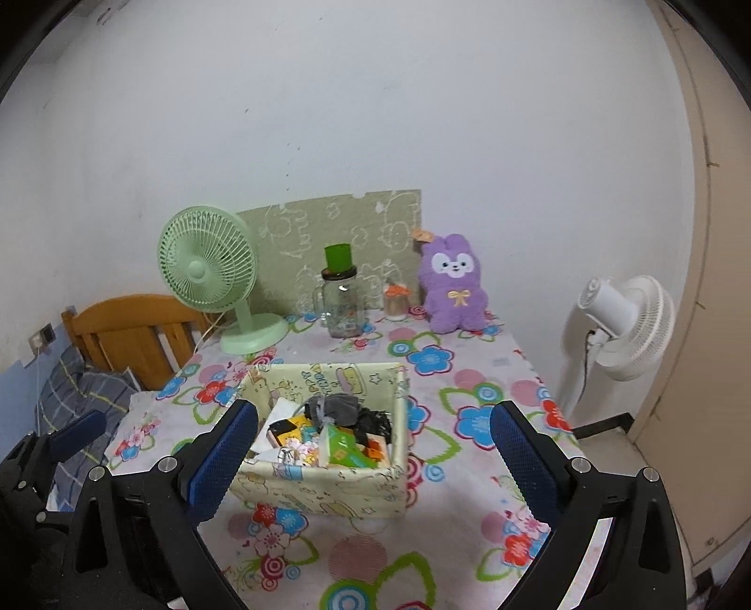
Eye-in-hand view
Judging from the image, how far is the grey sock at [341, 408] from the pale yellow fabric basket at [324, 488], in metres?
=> About 0.101 metres.
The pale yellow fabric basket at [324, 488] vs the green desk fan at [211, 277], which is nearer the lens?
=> The pale yellow fabric basket, I think.
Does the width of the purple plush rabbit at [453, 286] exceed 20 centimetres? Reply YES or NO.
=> NO
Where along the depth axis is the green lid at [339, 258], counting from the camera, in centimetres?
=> 53.8 centimetres or so.
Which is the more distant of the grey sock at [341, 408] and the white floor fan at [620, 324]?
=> The white floor fan is deeper.
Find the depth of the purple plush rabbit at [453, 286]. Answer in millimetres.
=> The camera is 561 millimetres from the purple plush rabbit at [453, 286].
